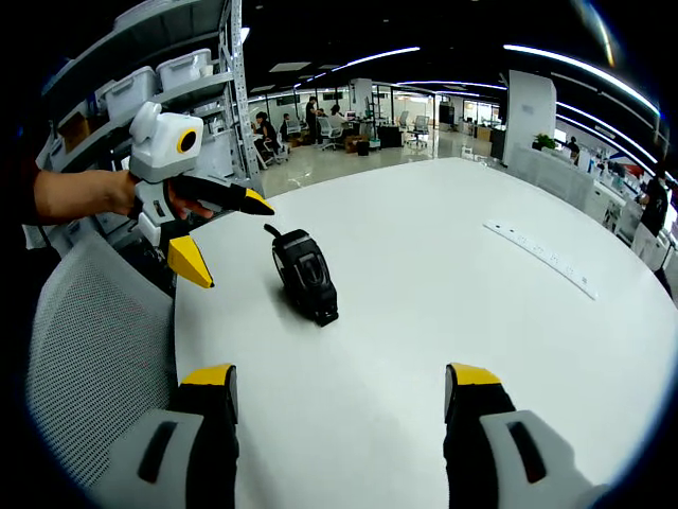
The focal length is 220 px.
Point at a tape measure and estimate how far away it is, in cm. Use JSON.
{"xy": [304, 275], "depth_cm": 22.9}
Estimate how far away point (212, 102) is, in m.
0.998
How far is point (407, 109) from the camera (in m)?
4.961
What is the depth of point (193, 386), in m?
0.075
